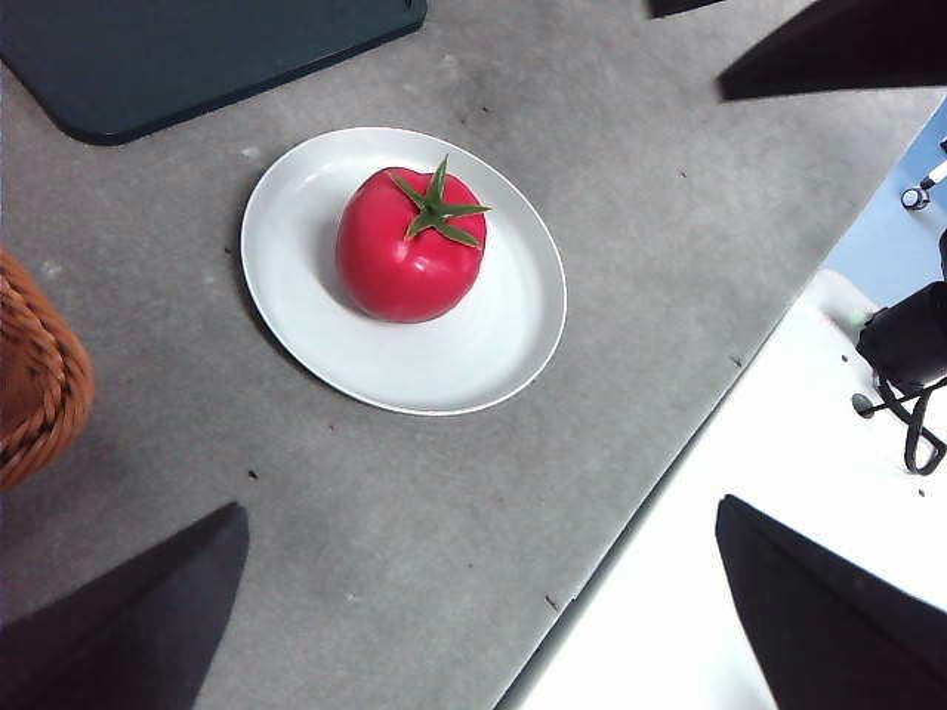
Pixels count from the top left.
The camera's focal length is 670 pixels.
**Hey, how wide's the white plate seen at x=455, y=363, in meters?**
About 0.186 meters.

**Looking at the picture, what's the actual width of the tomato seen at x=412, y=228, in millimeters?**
About 74 millimeters.

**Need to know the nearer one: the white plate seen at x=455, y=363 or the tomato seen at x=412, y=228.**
The tomato.

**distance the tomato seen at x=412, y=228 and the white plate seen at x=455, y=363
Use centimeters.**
About 8.4 centimeters.

